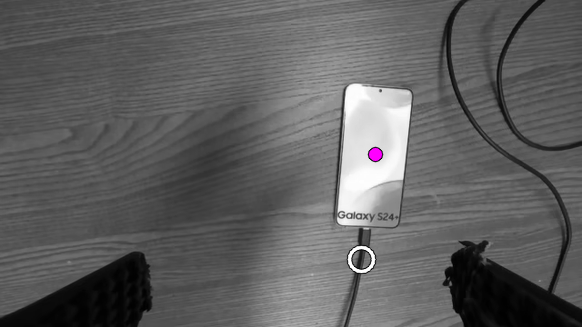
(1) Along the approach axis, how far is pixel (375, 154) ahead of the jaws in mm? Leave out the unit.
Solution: 227
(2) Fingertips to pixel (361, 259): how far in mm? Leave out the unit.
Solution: 275
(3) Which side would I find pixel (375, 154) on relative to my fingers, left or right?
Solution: right
